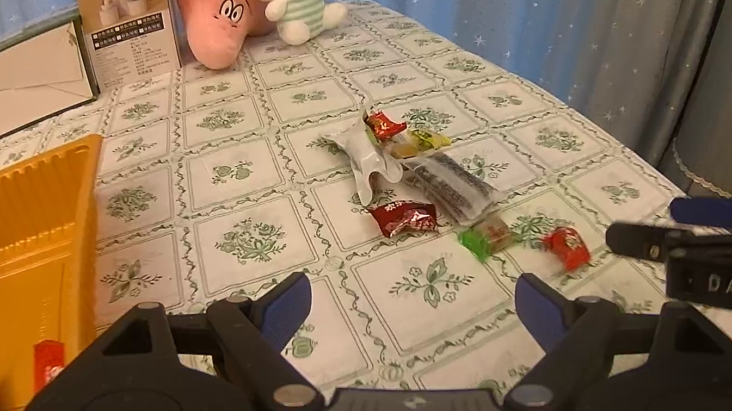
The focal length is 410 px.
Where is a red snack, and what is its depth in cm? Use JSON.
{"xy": [398, 216], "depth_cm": 28.8}
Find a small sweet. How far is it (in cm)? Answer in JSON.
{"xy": [383, 127], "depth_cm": 37.0}
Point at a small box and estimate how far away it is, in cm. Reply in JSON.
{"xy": [123, 0], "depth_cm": 40.1}
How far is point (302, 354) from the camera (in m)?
0.216
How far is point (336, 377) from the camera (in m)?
0.207
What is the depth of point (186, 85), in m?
0.458
